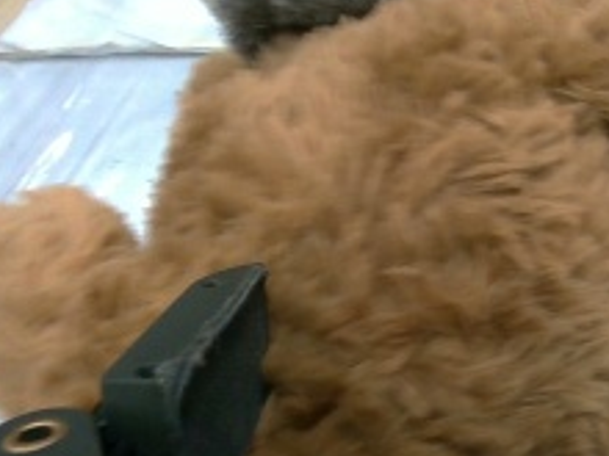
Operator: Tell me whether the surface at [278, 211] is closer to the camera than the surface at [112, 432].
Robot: No
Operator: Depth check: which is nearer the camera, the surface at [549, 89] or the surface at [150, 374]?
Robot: The surface at [150, 374], it seems.
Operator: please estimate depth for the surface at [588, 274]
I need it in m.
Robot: The depth is 0.087 m.
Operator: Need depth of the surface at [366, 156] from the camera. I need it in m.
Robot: I'd estimate 0.098 m.
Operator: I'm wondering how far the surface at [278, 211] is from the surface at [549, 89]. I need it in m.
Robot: approx 0.049 m
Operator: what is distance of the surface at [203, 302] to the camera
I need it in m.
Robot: 0.085 m, roughly.
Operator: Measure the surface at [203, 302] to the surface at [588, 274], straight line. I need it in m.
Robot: I'd say 0.057 m.
